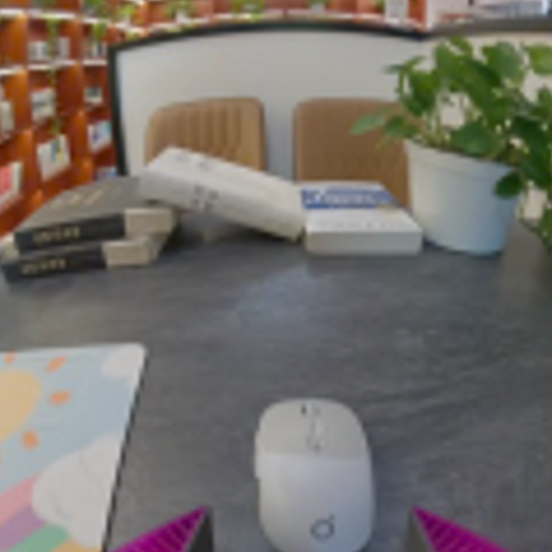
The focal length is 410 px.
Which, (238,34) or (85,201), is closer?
(85,201)

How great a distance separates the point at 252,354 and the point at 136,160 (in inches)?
53.89

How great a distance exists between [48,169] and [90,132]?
63.9cm

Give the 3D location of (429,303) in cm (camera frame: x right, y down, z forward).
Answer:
(15.0, 2.4, 38.1)

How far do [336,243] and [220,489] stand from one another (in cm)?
32.5

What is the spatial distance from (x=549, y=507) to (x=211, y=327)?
1.005 feet

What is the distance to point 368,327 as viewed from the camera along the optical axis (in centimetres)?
34.9

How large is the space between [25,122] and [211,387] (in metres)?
2.591

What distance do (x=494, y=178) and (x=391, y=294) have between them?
19.4 centimetres

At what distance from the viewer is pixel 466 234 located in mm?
470

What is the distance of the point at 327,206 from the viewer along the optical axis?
21.32 inches

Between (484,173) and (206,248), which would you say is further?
(206,248)

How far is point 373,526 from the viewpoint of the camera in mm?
186

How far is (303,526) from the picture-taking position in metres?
0.167

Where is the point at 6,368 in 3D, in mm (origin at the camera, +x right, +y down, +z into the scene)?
(-259, 73, 317)

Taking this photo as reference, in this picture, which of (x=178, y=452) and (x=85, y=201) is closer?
(x=178, y=452)

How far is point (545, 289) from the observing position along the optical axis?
16.13 inches

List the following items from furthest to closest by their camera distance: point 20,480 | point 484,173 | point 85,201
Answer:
point 85,201 > point 484,173 > point 20,480

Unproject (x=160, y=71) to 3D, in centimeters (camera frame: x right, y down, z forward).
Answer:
(-43.1, -77.9, 132.5)

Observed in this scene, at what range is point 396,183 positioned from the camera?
3.679 ft

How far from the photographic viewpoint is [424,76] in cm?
41.2

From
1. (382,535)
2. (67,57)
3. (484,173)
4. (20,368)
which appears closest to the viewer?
(382,535)

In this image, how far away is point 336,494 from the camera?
0.569 ft
